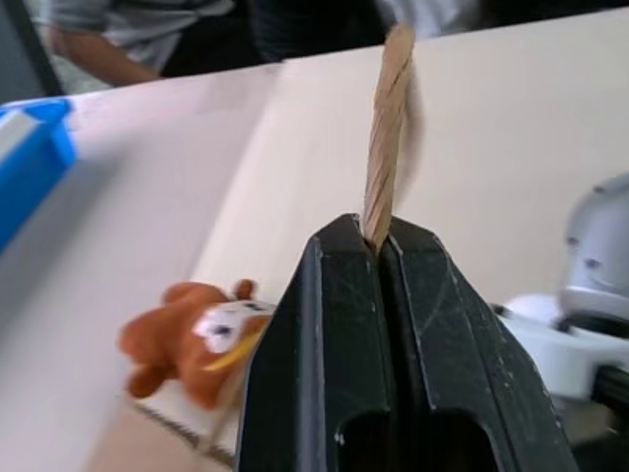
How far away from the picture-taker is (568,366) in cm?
18.6

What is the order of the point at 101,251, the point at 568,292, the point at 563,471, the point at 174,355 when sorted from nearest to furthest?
the point at 563,471 → the point at 568,292 → the point at 174,355 → the point at 101,251

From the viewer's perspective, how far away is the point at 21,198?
1.648 feet

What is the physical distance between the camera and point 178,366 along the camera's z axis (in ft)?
0.970

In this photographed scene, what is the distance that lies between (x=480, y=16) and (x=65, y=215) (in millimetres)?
668

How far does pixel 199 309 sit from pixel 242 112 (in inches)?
13.14

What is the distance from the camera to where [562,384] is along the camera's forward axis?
0.185 m

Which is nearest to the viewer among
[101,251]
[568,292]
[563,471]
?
[563,471]

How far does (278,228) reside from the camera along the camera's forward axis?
43.2 centimetres

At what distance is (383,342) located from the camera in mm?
67

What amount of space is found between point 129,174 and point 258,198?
14.6cm

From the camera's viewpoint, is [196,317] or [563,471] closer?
[563,471]

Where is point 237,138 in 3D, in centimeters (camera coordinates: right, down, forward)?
(-7.0, -8.8, 55.8)

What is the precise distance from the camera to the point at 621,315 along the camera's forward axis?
0.213 meters

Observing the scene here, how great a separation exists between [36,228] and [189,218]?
5.38 inches

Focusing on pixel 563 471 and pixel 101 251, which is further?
pixel 101 251

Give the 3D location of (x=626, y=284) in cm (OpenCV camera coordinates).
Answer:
(10.9, 1.7, 21.6)

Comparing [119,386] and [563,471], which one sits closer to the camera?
[563,471]

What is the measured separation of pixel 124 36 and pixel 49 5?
0.160 meters

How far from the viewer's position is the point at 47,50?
1.160 meters

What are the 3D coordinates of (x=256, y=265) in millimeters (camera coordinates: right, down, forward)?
(-38, 19, 402)

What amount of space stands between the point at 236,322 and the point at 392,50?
0.222 m

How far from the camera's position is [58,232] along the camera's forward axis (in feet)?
1.606
